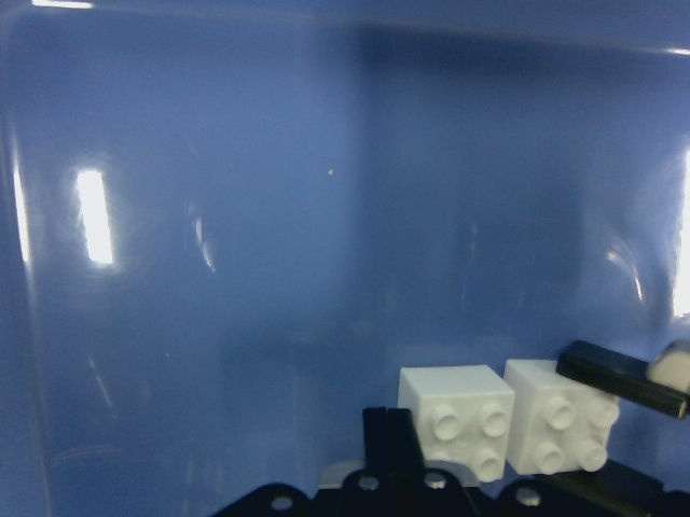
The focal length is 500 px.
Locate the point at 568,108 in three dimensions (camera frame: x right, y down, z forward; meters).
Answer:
(0.071, -0.049, 0.160)

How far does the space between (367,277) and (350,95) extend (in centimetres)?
5.6

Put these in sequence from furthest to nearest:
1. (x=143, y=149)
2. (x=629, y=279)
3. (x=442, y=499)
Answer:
(x=629, y=279) → (x=143, y=149) → (x=442, y=499)

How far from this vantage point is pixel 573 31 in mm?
151

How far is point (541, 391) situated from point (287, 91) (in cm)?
12.1

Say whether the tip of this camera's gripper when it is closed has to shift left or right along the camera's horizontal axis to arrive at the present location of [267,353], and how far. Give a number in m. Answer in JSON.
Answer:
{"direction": "left", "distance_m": 0.038}

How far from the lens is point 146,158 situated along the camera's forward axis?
140 millimetres

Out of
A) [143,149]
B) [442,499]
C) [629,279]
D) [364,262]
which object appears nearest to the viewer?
[442,499]

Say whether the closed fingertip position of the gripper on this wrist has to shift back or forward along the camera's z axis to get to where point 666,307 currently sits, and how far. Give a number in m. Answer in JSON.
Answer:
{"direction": "forward", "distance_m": 0.026}

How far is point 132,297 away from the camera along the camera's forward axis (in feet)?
0.49

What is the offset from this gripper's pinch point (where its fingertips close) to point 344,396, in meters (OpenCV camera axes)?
(-0.014, -0.011, 0.009)

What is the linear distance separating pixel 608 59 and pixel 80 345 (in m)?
0.18

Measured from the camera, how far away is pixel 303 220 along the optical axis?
0.501 feet

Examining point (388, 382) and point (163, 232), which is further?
point (388, 382)

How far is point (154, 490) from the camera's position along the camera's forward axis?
16.5 cm

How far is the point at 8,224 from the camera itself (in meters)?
0.13

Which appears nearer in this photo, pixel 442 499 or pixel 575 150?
pixel 442 499

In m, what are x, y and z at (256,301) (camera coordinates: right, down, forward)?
(-0.029, 0.013, 0.156)

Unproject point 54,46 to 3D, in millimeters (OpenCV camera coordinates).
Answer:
(-76, -56, 129)

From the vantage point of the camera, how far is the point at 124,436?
0.518 ft

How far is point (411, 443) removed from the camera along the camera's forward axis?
13.4 centimetres

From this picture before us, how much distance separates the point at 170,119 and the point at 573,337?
15.3cm

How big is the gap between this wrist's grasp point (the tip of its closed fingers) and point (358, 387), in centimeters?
1.9

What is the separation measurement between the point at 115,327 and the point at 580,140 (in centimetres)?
15.8

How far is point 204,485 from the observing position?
0.551 feet

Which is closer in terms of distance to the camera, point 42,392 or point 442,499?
point 442,499

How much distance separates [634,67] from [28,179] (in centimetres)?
18.5
